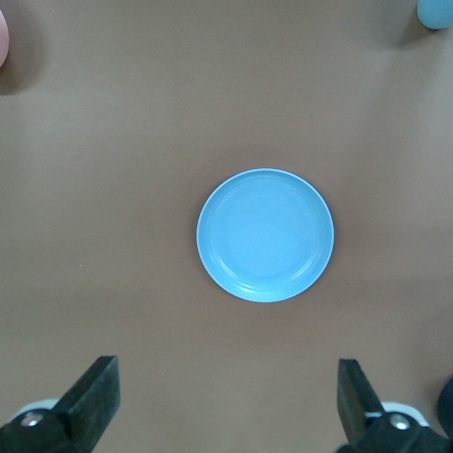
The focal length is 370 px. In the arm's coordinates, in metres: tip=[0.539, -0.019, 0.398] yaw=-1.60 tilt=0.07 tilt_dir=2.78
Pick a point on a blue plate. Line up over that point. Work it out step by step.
Blue plate: at (265, 223)
Going straight down, the gripper lands at: (252, 224)
Gap right in the picture ≈ 0.020 m
Gap up in the picture ≈ 0.001 m
Picture right, in the arm's axes = (cos(yaw), sin(yaw)) = (cos(-1.60), sin(-1.60)) = (-0.029, -1.000)
Picture up, in the arm's axes = (-sin(yaw), cos(yaw)) = (1.000, -0.029)
Move = gap right × picture right + gap up × picture up = 0.020 × (-0.029, -1.000) + 0.001 × (1.000, -0.029) = (0.000, -0.020) m
New position = tip + move = (0.539, -0.019) + (0.000, -0.020) = (0.539, -0.039) m
Length of the move = √(0.000² + (-0.020)²) = 0.02000 m
Already lined up (within 0.02 m)? 0.02000 ≥ 0.02, so no
